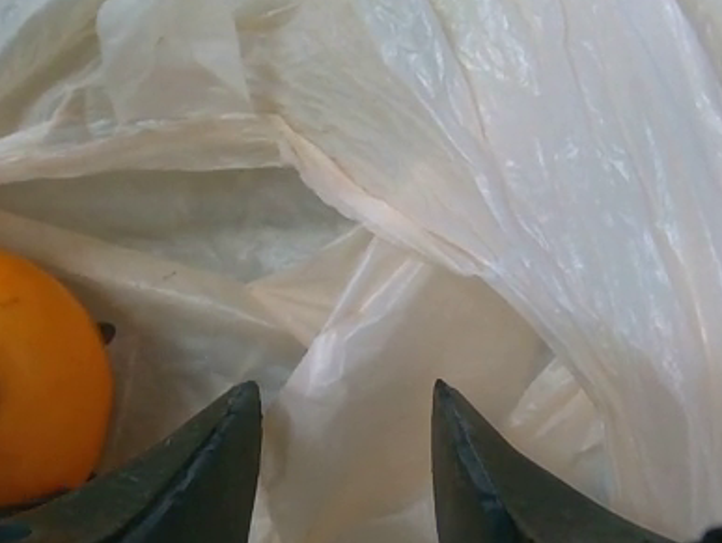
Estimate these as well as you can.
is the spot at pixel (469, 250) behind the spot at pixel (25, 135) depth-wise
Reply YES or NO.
NO.

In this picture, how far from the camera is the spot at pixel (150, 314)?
215 mm.

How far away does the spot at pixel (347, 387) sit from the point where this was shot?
149 mm.

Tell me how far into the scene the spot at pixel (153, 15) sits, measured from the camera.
165 mm.

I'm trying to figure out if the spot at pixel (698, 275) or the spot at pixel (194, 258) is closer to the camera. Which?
The spot at pixel (698, 275).

